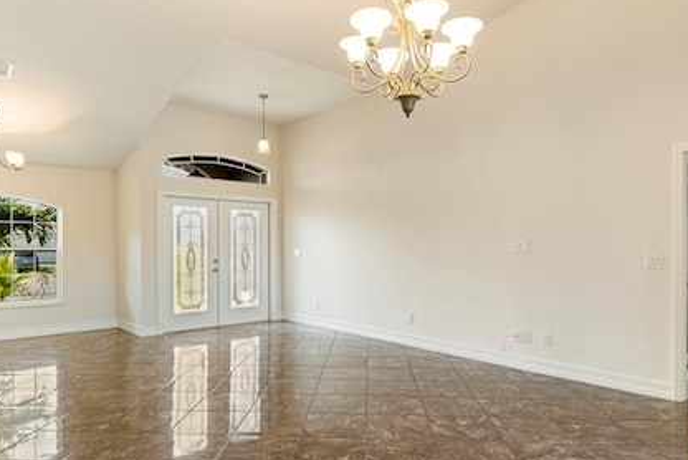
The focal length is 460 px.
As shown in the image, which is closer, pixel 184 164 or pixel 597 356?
pixel 597 356

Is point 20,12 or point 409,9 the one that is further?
point 20,12

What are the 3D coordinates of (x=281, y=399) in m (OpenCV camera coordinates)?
(-0.55, 1.48, 3.94)

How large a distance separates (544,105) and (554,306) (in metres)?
2.04

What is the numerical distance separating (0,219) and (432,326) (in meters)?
6.25

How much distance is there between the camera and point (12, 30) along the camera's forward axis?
4.18 metres

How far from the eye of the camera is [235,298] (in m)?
7.68

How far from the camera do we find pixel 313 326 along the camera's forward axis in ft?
24.0

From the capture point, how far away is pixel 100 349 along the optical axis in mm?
5750

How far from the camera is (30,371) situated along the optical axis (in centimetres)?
480

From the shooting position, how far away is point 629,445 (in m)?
3.05

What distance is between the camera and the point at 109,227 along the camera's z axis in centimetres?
734

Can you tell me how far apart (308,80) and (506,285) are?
11.6 ft

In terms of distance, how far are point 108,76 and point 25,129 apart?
1.59 metres

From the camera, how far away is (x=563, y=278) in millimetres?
4553

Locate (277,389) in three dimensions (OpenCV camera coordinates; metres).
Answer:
(-0.63, 1.49, 4.21)

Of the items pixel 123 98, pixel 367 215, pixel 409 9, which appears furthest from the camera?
pixel 367 215

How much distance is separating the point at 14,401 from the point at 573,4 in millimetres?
6287

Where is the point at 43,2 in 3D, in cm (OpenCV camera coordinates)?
(-263, -199, 397)

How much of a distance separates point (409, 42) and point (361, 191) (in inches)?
154

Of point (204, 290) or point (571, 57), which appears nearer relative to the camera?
point (571, 57)

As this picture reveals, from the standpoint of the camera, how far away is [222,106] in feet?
23.1

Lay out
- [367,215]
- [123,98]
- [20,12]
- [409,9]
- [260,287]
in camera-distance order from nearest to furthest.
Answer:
1. [409,9]
2. [20,12]
3. [123,98]
4. [367,215]
5. [260,287]
